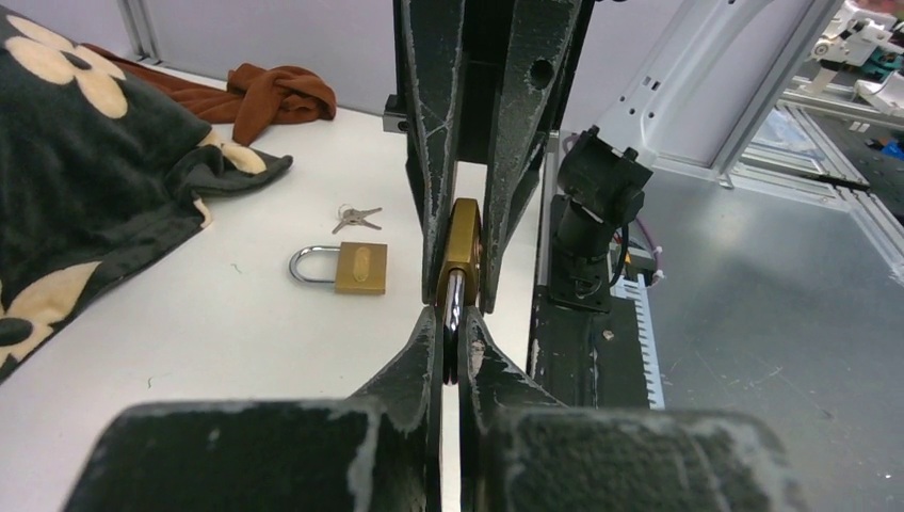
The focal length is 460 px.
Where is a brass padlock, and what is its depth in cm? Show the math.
Position in the image: (359, 280)
Edge pixels: (289, 264), (385, 269)
Size in the image = √((385 - 289)² + (269 - 264)²) = 96 px
True size ≈ 10.0 cm
Depth = focal length · true size / size in the image = 460 · 10.0 / 96 = 47.9 cm
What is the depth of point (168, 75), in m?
0.702
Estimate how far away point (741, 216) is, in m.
0.690
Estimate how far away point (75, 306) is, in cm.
39.5
